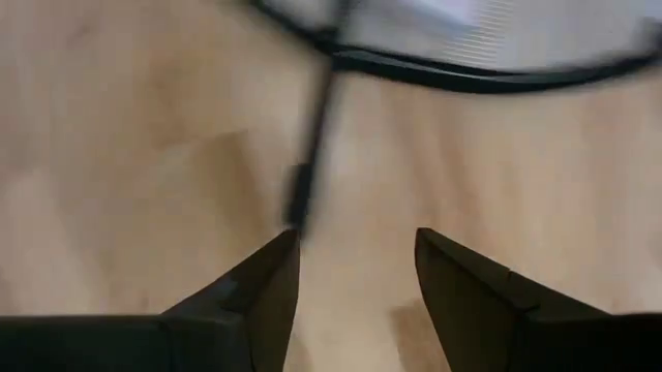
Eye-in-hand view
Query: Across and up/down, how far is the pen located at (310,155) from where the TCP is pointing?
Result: 2 cm to the left; 1 cm up
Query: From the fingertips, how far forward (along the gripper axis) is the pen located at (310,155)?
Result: about 6 cm
